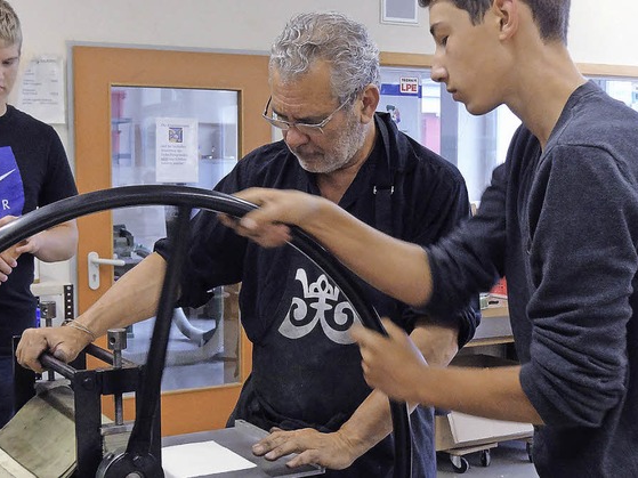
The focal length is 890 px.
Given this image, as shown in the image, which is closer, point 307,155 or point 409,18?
point 307,155

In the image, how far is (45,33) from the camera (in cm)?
341

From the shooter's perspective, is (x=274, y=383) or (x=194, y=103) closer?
(x=274, y=383)

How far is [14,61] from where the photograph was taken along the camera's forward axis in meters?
2.06

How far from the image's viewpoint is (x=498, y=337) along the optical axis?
3.69 metres

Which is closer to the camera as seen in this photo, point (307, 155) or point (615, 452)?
point (615, 452)

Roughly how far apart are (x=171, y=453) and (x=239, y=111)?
106 inches

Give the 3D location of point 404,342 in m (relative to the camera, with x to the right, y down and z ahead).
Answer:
(0.10, 0.12, 1.08)

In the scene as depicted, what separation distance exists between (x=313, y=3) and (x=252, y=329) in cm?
266

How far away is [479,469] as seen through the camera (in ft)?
12.3

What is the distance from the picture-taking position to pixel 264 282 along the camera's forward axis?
1.58 m

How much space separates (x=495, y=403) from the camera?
100cm

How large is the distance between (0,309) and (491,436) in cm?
229

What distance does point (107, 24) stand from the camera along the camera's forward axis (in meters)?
3.52

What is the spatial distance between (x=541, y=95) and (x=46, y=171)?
4.73 feet

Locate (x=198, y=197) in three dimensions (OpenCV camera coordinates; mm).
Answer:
(-132, -45, 975)

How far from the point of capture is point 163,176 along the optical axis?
3.71 meters

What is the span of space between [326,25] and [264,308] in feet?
1.63

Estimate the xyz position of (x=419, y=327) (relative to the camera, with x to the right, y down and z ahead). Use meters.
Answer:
(0.17, 0.15, 1.51)

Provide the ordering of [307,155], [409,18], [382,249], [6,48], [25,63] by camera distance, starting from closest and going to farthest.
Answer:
[382,249] < [307,155] < [6,48] < [25,63] < [409,18]

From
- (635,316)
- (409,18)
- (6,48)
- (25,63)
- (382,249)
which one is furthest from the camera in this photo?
(409,18)

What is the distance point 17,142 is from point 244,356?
1.94 m

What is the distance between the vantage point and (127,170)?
3.64m
